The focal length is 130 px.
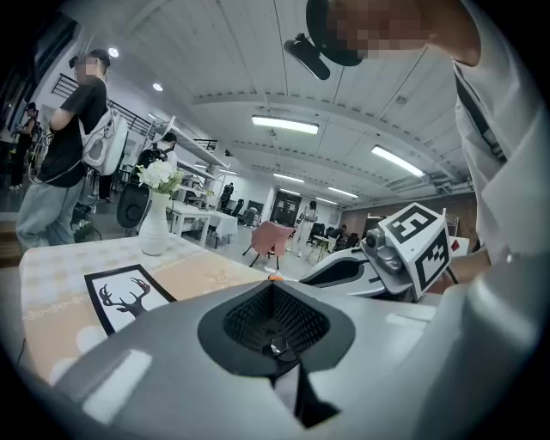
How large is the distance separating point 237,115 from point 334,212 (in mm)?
4010

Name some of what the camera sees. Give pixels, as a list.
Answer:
- glasses (275, 346)

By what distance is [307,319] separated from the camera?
0.062m

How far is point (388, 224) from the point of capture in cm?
13.5

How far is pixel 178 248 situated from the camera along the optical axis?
393 mm

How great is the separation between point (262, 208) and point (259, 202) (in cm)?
21.9

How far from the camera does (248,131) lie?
2.746 meters

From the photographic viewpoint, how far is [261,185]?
4162 mm

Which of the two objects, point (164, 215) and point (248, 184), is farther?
point (248, 184)

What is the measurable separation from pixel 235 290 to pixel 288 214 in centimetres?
425.8

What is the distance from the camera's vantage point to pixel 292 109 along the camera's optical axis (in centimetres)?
179.1

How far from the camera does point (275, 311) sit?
91mm

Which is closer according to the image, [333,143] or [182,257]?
[182,257]

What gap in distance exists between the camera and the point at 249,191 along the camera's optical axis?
420.2 centimetres

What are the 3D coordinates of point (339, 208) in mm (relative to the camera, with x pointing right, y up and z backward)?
(2494, 342, -4162)

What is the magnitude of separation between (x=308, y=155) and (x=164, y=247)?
3473 millimetres

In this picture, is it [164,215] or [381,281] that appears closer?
[381,281]

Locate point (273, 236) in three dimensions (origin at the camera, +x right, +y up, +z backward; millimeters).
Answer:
(76, -279, -1905)
